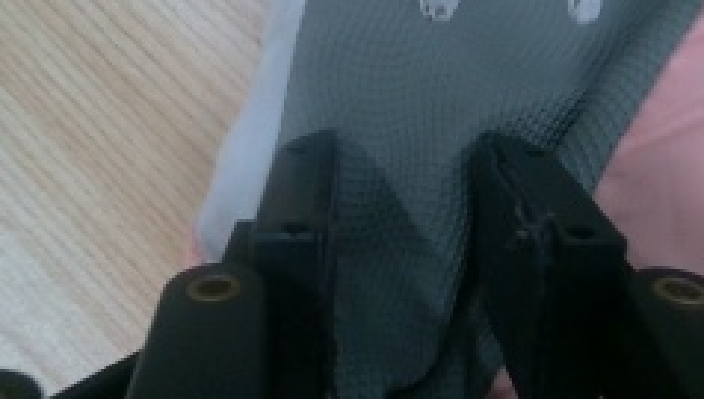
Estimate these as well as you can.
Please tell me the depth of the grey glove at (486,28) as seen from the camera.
approx. 0.104 m
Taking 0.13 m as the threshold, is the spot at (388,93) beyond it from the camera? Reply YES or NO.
NO
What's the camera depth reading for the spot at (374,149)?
approx. 0.098 m
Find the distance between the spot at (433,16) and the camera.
approx. 0.104 m
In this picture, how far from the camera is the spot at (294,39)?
approx. 0.101 m
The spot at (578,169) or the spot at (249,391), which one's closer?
the spot at (249,391)
